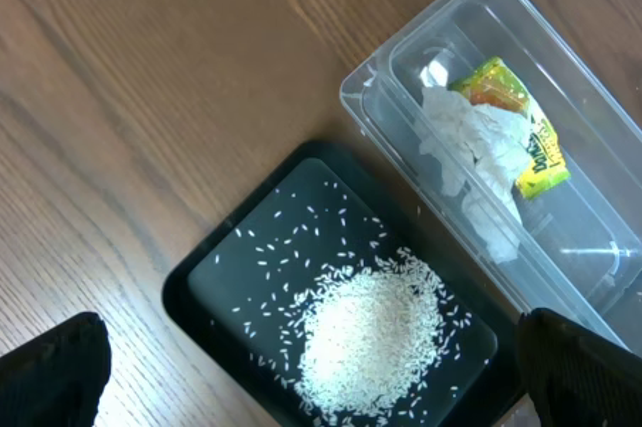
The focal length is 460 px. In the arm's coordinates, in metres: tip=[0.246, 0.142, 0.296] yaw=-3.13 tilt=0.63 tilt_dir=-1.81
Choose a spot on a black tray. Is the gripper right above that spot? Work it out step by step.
Black tray: pixel (216, 284)
Spot straight below the gripper: (243, 264)
Offset right in the image ≈ -0.022 m
Offset up in the image ≈ -0.017 m
Image right, in the arm's axes = (cos(yaw), sin(yaw)) = (cos(-3.13), sin(-3.13)) = (-1.000, -0.012)
Image up, in the arm's axes = (-sin(yaw), cos(yaw)) = (0.012, -1.000)
Move = offset right × image right + offset up × image up = -0.022 × (-1.000, -0.012) + (-0.017) × (0.012, -1.000) = (0.022, 0.017) m
New position = tip + move = (0.246, 0.142) + (0.022, 0.017) = (0.268, 0.159) m
Length of the move = √(0.022² + 0.017²) = 0.028 m
Lined up (within 0.02 m)? 0.028 ≥ 0.02, so no
